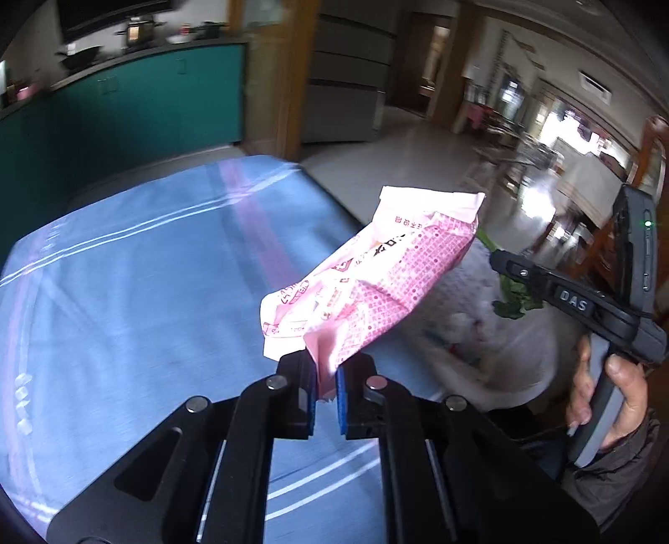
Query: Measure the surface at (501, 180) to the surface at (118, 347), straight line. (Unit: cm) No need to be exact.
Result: 228cm
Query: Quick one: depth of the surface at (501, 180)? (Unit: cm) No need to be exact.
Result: 160cm
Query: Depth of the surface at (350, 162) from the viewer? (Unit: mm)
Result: 1653mm
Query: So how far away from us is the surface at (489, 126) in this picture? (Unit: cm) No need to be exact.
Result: 298cm
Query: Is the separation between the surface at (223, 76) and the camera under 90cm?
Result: No
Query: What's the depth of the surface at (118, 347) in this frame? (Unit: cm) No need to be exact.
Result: 16cm
